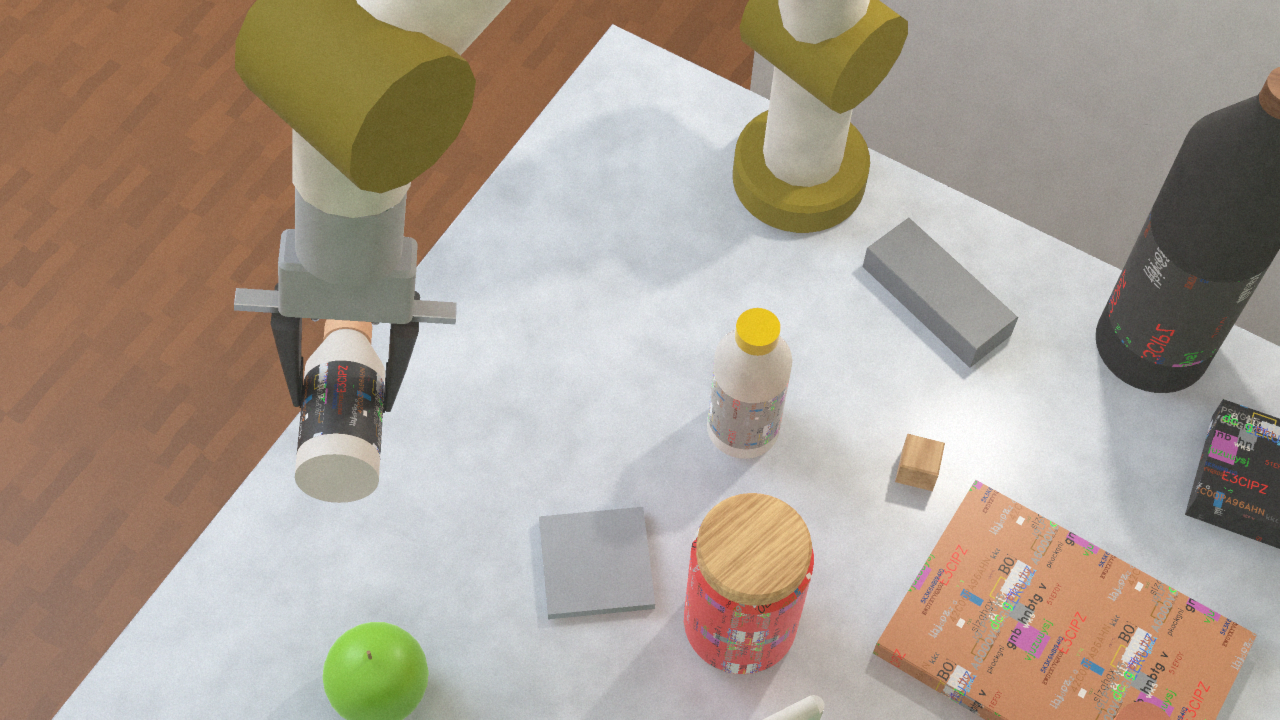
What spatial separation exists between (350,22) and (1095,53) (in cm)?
101.8

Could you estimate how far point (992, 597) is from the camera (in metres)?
1.213

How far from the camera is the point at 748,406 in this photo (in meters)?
1.215

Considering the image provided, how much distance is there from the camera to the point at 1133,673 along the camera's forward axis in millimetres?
1188

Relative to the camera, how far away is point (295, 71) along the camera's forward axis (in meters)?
0.844

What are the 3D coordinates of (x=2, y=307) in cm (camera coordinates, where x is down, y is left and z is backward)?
(-6.2, 75.4, -207.0)

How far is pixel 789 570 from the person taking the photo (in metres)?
1.094

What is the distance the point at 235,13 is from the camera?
230.2 centimetres

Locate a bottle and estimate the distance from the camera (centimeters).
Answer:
(341, 416), 103.8 centimeters

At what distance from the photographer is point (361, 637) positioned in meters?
1.145

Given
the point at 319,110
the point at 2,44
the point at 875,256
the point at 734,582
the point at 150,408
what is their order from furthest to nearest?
the point at 2,44 > the point at 150,408 > the point at 875,256 > the point at 734,582 > the point at 319,110

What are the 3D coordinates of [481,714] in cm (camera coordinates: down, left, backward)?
(24.0, 10.7, -118.4)

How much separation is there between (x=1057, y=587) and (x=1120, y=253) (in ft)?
2.453

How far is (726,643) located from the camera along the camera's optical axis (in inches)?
45.35

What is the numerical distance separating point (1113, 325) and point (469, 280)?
48.8cm

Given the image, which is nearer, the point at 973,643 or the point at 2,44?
the point at 973,643

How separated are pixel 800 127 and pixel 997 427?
0.267 m

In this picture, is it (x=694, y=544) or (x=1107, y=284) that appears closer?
(x=694, y=544)
